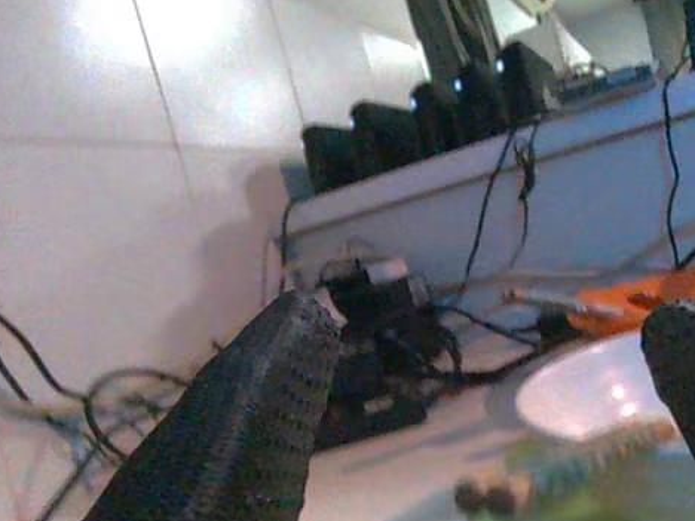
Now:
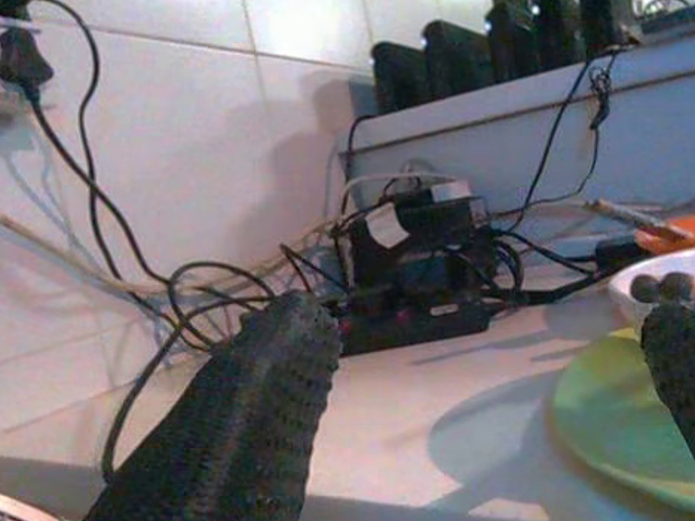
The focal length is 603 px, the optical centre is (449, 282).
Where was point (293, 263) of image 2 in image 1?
hidden
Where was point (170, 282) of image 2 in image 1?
[86, 397]
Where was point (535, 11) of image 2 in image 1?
[457, 86]
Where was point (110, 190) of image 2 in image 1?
[9, 310]
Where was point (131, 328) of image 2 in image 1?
[42, 454]
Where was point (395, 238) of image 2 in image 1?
hidden
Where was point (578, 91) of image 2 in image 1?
[505, 161]
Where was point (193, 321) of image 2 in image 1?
[113, 436]
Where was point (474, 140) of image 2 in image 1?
[408, 216]
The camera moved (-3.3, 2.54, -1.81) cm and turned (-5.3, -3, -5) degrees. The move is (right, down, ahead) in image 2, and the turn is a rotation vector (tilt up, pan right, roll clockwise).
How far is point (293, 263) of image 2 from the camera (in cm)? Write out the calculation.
In image 1: hidden, so can't triangulate
Depth ~ 69.9 cm
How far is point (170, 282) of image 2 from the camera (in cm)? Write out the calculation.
In image 1: (86, 397)
Lens distortion: small
Without the rotation = (86, 397) rotated by (5.3, 3, 5) degrees = (125, 308)
Shift in x = 125 - 170 = -45 px
Pixels from centre = 125 - 449 = -324 px
Depth = (focal length * move right - pixels from centre * move ahead) / shift = (603 * (-3.3) - (-324) * (-1.81)) / (-45) = (-1989.9 - 586.44) / (-45) = -2576.34 / (-45) = 57.3 cm
